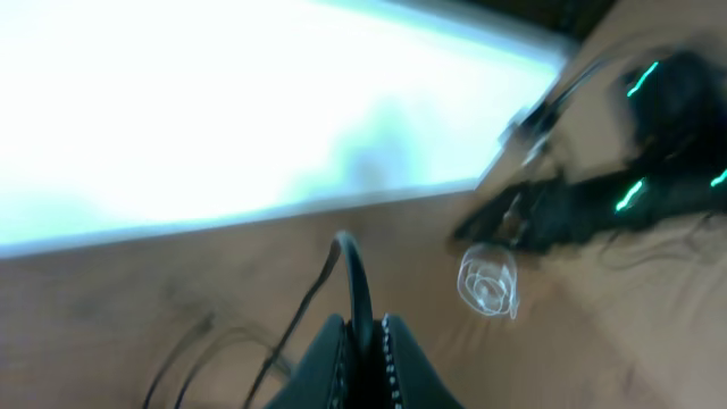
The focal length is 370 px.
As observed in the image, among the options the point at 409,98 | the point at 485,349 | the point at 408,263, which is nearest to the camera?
the point at 409,98

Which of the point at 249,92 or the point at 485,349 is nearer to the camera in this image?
the point at 249,92

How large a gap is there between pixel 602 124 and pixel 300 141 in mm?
639

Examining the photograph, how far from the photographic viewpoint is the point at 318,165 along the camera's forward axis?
0.609 meters

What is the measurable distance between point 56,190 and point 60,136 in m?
0.076

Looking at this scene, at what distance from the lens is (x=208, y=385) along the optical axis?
43.4 centimetres

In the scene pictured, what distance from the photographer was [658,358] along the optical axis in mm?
746

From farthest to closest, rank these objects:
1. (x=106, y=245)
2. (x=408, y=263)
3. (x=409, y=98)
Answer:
(x=408, y=263) > (x=409, y=98) > (x=106, y=245)

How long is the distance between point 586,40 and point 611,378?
700mm

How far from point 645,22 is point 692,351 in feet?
2.089

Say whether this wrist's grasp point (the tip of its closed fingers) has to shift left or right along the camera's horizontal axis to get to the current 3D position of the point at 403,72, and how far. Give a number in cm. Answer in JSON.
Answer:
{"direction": "right", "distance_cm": 5.7}

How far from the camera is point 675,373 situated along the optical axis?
72.4 centimetres

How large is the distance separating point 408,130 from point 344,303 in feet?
1.051

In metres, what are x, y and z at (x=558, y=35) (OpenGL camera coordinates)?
(0.389, 0.344, -0.744)

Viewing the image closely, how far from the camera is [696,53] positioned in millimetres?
270

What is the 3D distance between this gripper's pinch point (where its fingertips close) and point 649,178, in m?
0.288

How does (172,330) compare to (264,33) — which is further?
(172,330)

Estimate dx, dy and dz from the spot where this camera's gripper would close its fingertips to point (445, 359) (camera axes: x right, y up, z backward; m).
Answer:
(0.130, -0.218, -0.504)

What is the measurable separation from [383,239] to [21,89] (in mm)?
564

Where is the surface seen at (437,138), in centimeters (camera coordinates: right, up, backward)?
(14.0, 13.2, -72.9)

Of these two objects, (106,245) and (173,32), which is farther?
(106,245)

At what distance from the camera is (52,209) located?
1.396 feet

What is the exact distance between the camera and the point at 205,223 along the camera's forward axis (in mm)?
573

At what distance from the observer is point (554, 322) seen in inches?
30.50

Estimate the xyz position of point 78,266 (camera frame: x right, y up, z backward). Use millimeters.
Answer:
(-367, -78, -466)

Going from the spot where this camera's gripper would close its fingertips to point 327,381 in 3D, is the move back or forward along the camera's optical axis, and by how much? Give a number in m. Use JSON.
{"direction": "back", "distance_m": 0.033}

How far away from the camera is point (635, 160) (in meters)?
0.291
